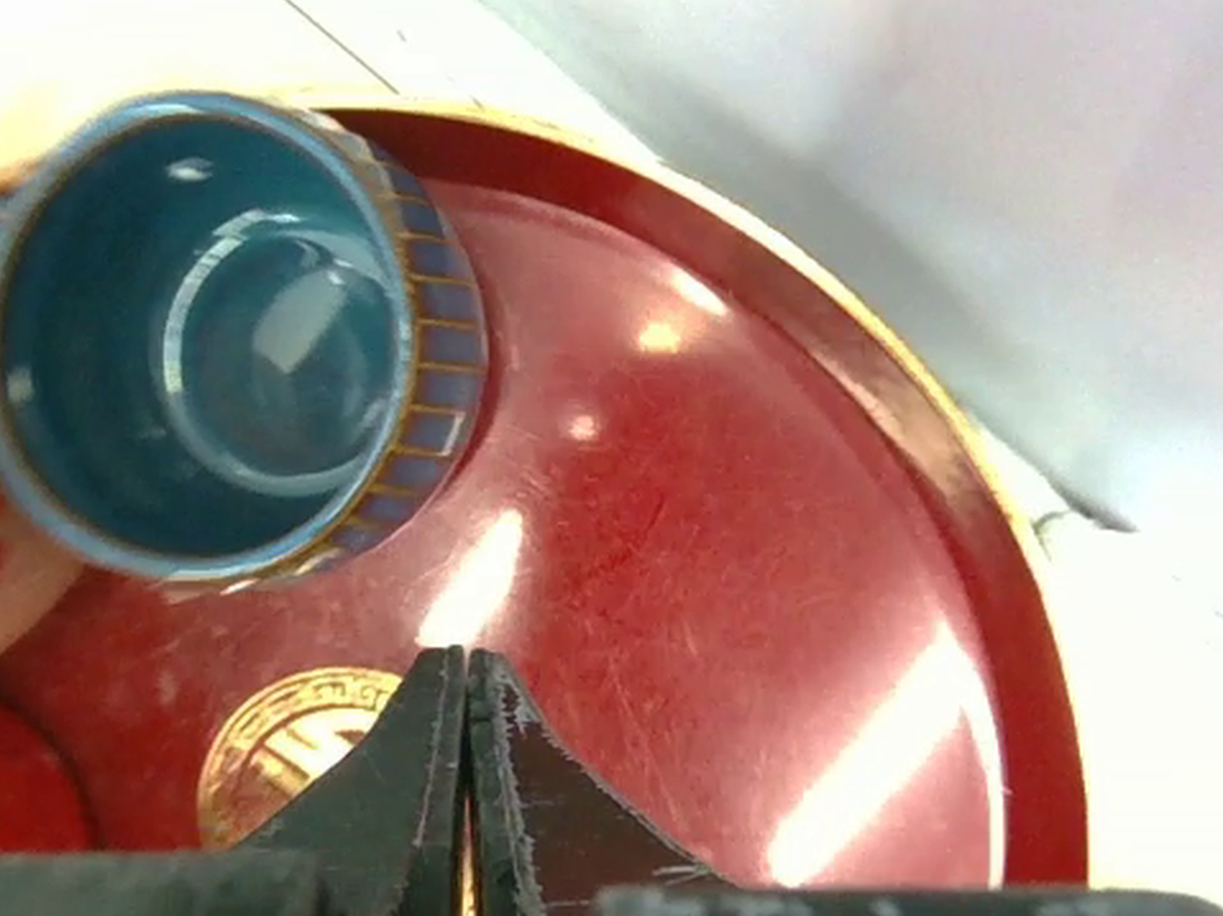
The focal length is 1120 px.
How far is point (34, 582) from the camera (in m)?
0.20
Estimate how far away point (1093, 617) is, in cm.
25.3
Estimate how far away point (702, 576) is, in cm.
23.2
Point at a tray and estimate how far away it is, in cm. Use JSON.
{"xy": [804, 502], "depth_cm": 22.7}
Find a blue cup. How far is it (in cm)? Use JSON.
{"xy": [226, 333], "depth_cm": 22.5}
